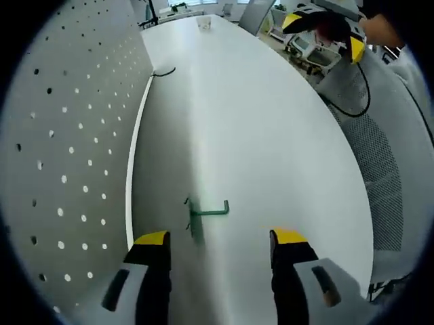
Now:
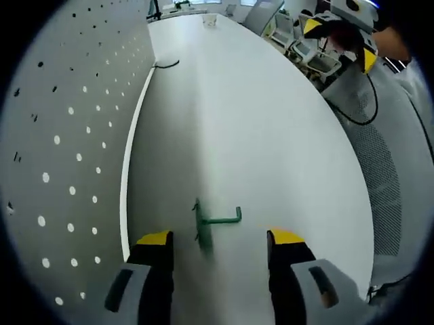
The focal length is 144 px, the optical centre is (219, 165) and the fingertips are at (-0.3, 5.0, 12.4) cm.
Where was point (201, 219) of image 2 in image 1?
[192, 211]
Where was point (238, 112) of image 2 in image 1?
[230, 114]
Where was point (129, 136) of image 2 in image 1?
[132, 145]
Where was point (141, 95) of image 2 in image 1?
[141, 105]
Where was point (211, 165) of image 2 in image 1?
[203, 164]
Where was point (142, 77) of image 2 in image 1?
[141, 88]
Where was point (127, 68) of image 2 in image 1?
[125, 81]
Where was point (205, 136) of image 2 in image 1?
[199, 139]
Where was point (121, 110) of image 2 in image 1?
[123, 121]
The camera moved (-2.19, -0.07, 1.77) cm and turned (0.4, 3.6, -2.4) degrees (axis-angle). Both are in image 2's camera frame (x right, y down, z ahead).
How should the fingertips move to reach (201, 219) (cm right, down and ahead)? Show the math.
Match in image 1: (192, 211)
Lens distortion: small
Without the rotation = (192, 211) rotated by (-0.4, -3.6, 2.4) degrees = (180, 211)
Shift in x = 180 - 201 = -21 px
Pixels from centre = 180 - 219 = -39 px
Depth = (focal length * move right - pixels from centre * move ahead) / shift = (144 * (-2.19) - (-39) * 1.77) / (-21) = (-315.36 - (-69.03)) / (-21) = -246.33 / (-21) = 11.7 cm
Right of the camera: about -1.5 cm
Down from the camera: about 4.7 cm
From the fingertips = (right, down, depth) - fingertips = (-1.5, 4.7, 11.7) - (-0.3, 5.0, 12.4) = (-1.2, -0.3, -0.7) cm
Is that point where the fingertips would close? yes
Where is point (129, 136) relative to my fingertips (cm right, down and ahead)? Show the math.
Match in image 1: (132, 145)
Lens distortion: too large to triangulate
Depth by eye: about 15.8 cm
Right of the camera: about -11.6 cm
Down from the camera: about -3.7 cm
From the fingertips = (right, down, depth) - fingertips = (-11.6, -3.7, 15.8) - (-0.3, 5.0, 12.4) = (-11.3, -8.7, 3.4) cm
Is that point where the fingertips would close? no
